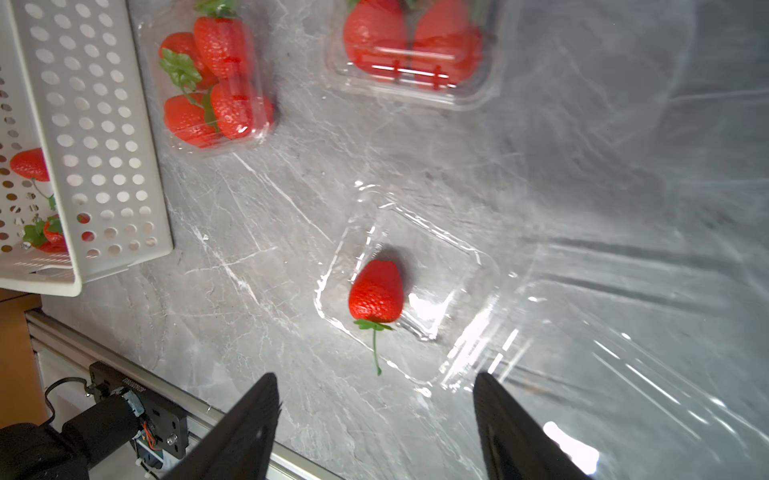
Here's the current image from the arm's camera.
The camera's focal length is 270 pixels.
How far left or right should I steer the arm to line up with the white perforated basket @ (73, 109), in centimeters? 25.5 centimeters to the left, approximately.
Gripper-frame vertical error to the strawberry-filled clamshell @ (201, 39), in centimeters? Shift 11.7 centimeters up.
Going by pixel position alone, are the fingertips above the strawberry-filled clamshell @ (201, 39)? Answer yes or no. No.
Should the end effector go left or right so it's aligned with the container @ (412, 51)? Pretty sure it's right.
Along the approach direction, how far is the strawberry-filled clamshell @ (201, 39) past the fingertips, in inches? 6.1 inches along the approach axis.
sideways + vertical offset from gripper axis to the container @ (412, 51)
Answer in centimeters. It's 1.7 centimeters to the right and 10.5 centimeters up.
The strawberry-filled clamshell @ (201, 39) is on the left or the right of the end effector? Looks like left.
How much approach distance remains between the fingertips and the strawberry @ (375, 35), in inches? Still 4.4 inches.
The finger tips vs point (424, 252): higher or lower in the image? The finger tips are lower in the image.
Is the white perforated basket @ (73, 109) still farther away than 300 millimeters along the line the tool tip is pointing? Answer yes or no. No
